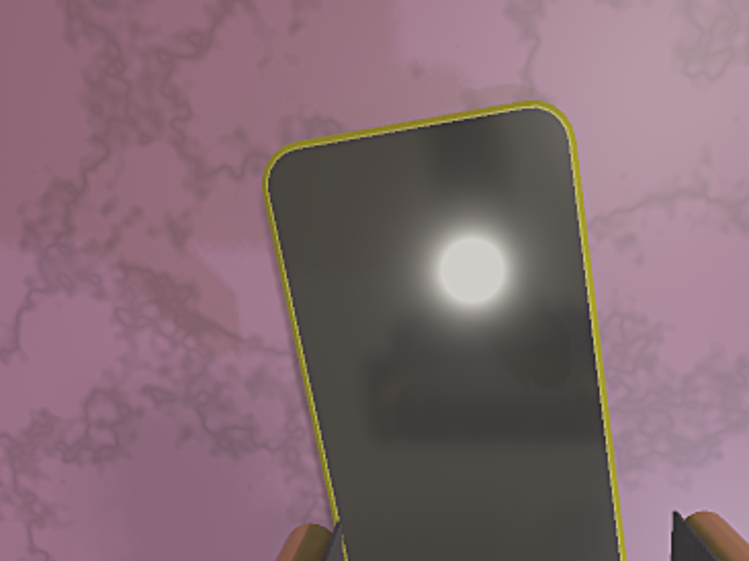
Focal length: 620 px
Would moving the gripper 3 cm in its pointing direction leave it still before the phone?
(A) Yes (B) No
A
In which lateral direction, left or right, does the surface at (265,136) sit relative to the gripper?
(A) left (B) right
A
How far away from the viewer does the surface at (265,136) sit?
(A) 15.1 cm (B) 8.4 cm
A
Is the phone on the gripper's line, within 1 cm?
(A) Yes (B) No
B
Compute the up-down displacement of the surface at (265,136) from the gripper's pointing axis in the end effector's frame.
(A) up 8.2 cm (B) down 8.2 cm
A
